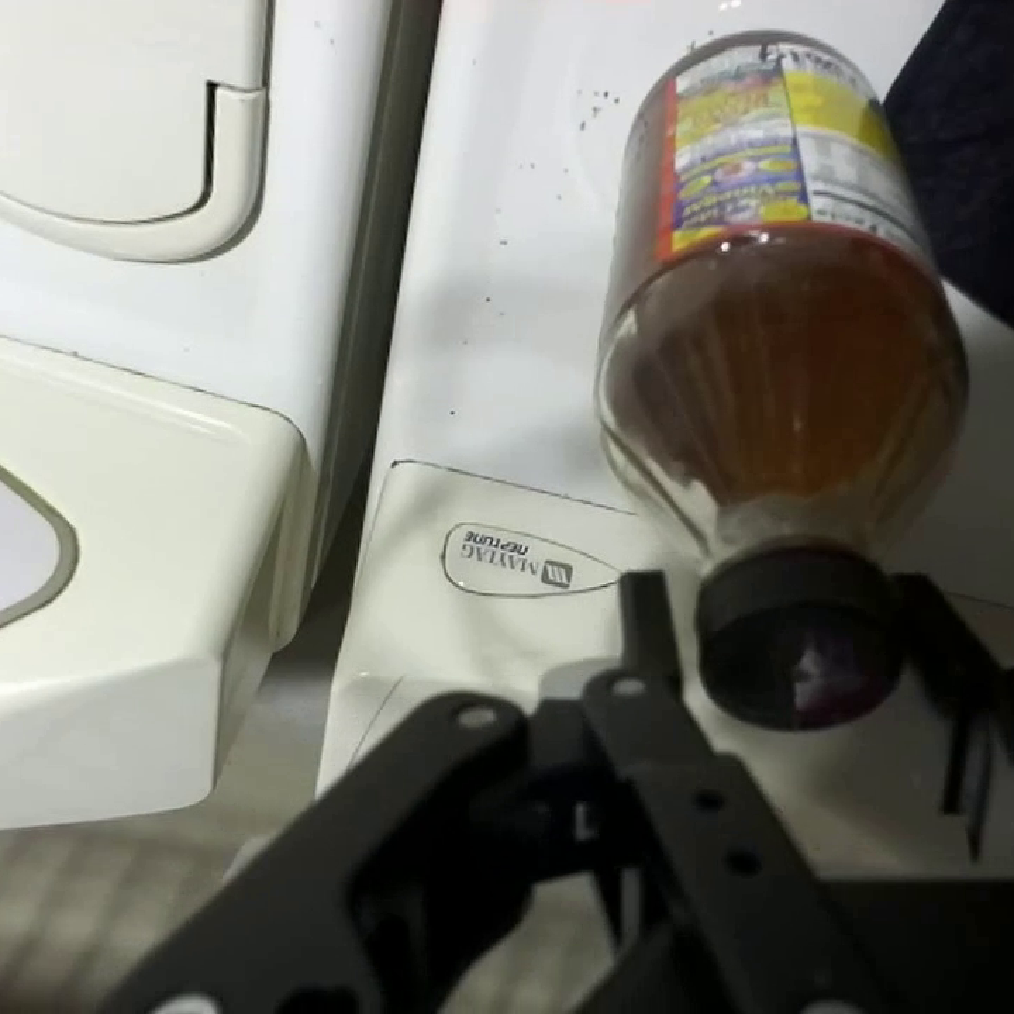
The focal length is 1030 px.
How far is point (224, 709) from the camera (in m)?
0.368
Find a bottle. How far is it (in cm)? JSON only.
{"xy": [780, 382], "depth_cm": 18.0}
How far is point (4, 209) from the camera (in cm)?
32.4
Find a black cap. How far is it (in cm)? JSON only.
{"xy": [792, 610], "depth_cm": 14.9}
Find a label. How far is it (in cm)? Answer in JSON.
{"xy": [780, 149], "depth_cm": 21.1}
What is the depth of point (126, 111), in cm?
29.9
